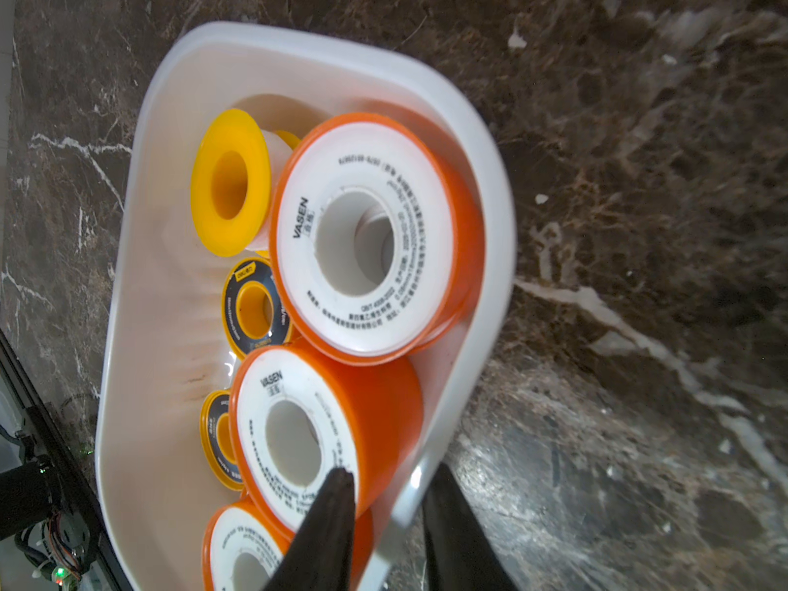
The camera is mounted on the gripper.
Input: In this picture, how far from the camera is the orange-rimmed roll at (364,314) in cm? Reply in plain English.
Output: Close to 10.5 cm.
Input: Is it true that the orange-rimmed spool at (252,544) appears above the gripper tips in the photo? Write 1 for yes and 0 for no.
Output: 0.
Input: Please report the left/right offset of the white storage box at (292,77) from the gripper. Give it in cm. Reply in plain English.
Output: Roughly 3.5 cm left for the white storage box.
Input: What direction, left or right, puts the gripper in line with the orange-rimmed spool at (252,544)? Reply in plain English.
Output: Left.
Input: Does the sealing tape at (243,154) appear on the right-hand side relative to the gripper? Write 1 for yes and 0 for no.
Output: 0
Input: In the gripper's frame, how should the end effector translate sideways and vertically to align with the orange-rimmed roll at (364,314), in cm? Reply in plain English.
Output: To center the orange-rimmed roll at (364,314) on the tool axis, the gripper moves 0.8 cm left and 3.5 cm up.
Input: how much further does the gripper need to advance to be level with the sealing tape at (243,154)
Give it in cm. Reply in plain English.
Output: 8.1 cm ahead.
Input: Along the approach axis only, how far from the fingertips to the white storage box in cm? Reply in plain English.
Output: Looks like 7.2 cm.
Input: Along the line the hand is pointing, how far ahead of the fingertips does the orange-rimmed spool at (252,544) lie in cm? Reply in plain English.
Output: That'd be 1.9 cm.
